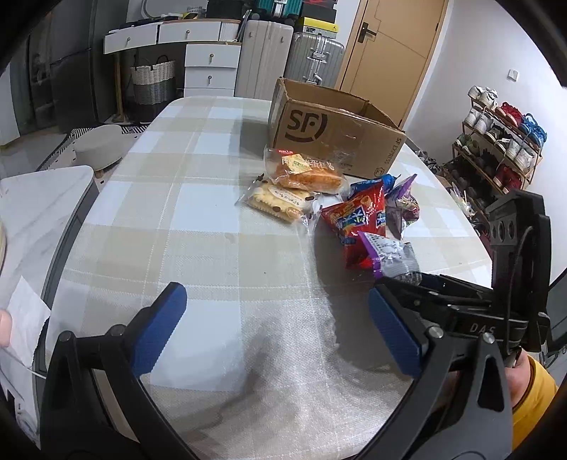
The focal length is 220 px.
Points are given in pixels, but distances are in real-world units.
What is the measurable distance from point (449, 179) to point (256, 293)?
230.1 centimetres

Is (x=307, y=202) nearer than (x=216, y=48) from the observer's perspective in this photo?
Yes

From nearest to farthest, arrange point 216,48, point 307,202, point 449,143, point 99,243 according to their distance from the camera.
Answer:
point 99,243
point 307,202
point 216,48
point 449,143

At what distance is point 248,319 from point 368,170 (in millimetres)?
370

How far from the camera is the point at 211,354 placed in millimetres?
164

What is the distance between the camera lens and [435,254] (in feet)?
1.037

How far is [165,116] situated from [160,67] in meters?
1.464

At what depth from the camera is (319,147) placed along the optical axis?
368mm

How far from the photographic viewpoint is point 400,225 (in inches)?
12.54

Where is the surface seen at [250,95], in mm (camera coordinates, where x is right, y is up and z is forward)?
(-239, 1062, 1601)

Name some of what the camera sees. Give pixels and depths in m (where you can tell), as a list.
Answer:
- marble side table (39, 209)
- biscuit pack (280, 201): 0.292 m
- open cardboard SF box (337, 134): 0.351 m
- shoe rack (502, 141)

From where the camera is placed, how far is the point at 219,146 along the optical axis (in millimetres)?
397

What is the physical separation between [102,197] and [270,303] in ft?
0.942

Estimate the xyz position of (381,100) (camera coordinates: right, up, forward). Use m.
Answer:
(1.300, 1.552, 2.248)

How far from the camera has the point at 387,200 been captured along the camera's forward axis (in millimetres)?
325

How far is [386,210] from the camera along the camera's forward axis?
343mm

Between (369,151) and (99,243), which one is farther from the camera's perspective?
(369,151)

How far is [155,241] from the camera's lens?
0.753 ft
